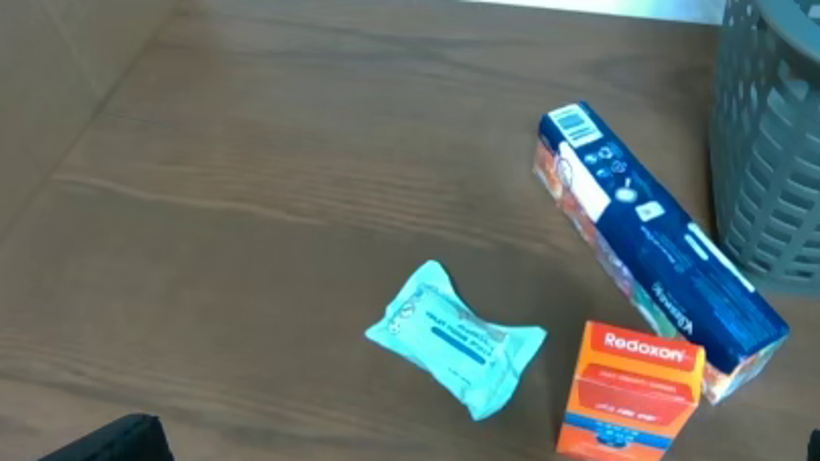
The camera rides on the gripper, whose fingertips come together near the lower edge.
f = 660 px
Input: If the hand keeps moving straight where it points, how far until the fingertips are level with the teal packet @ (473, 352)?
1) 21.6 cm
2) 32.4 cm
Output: 2)
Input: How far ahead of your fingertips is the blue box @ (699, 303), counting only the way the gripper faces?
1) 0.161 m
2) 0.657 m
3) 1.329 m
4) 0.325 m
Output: 4)
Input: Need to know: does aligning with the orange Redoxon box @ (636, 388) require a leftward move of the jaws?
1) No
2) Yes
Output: 1)
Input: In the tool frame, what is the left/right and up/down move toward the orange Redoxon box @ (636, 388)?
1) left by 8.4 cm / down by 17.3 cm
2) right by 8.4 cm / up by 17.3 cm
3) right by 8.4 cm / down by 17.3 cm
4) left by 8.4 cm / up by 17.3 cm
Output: 3)
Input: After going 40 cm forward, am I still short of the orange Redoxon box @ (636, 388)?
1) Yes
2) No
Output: 2)
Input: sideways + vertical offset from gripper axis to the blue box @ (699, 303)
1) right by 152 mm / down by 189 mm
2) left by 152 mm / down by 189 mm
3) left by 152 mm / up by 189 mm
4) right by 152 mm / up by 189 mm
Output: 1)
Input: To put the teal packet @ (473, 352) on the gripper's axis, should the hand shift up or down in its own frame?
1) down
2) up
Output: 1)
